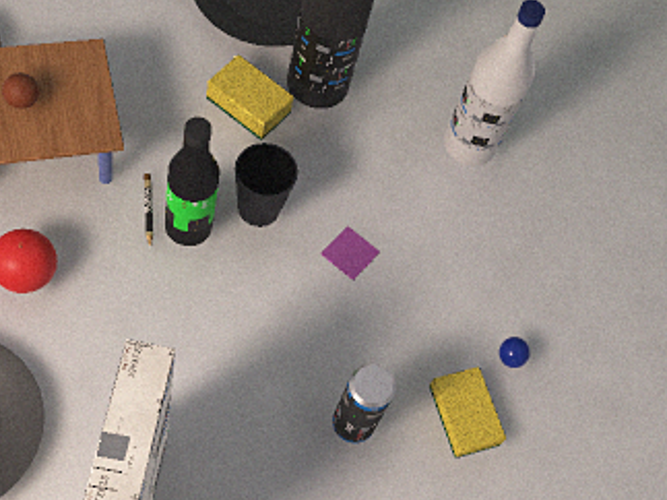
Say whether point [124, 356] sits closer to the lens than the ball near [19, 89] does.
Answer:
Yes.
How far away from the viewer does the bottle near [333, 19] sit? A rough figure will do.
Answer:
1.5 metres.
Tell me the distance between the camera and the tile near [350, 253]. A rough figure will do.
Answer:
1.6 metres.
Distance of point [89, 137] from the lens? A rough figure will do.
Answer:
1.5 metres.
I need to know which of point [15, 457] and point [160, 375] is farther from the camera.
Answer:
Point [15, 457].
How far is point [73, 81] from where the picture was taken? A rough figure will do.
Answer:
1.5 metres.
